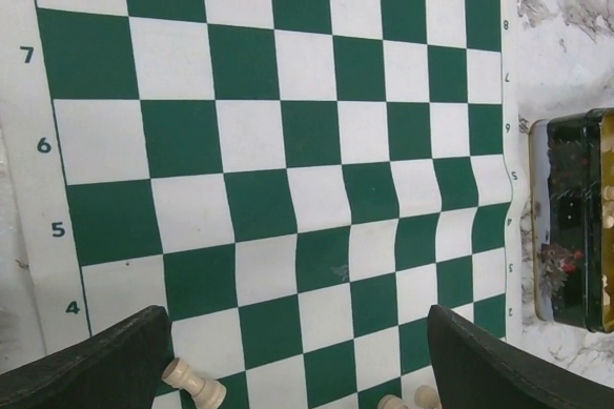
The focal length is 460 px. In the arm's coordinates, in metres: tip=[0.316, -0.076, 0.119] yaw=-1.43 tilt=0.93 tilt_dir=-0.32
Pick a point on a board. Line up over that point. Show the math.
Board: at (269, 188)
Going straight down, the gripper lands at: (201, 282)
Gap right in the image ~ 0.038 m
Gap up in the image ~ 0.049 m
Image right, in the arm's axes = (cos(yaw), sin(yaw)) = (cos(-1.43), sin(-1.43)) = (0.140, -0.990)
Image up, in the arm's axes = (-sin(yaw), cos(yaw)) = (0.990, 0.140)
Move = gap right * image right + gap up * image up = 0.038 * (0.140, -0.990) + 0.049 * (0.990, 0.140) = (0.054, -0.031) m
Goal = tip + move = (0.316, -0.076) + (0.054, -0.031) = (0.370, -0.107) m
Distance to move = sqrt(0.054**2 + (-0.031)**2) = 0.062 m
Already lined up (within 0.02 m)? 0.062 >= 0.02, so no
